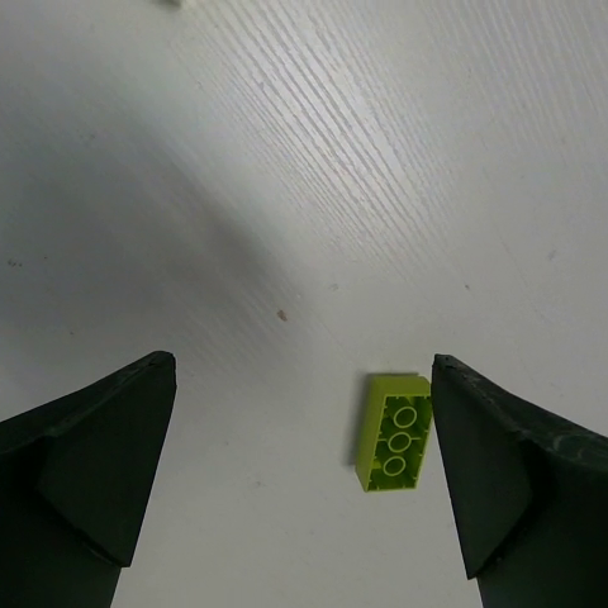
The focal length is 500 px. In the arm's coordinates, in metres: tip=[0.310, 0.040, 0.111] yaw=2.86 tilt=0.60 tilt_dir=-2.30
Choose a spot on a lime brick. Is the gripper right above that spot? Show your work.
Lime brick: pixel (394, 431)
Where the gripper would land: (250, 276)
Error right in the image ≈ 0.070 m
Error up in the image ≈ -0.089 m
Image right, in the arm's axes = (cos(yaw), sin(yaw)) = (cos(2.86), sin(2.86)) = (-0.961, 0.278)
Image up, in the arm's axes = (-sin(yaw), cos(yaw)) = (-0.278, -0.961)
Move = error right × image right + error up × image up = 0.070 × (-0.961, 0.278) + (-0.089) × (-0.278, -0.961) = (-0.043, 0.105) m
Target = tip + move = (0.310, 0.040) + (-0.043, 0.105) = (0.267, 0.145) m
Distance to move = √((-0.043)² + 0.105²) = 0.113 m
Lined up (within 0.02 m)? 0.113 ≥ 0.02, so no
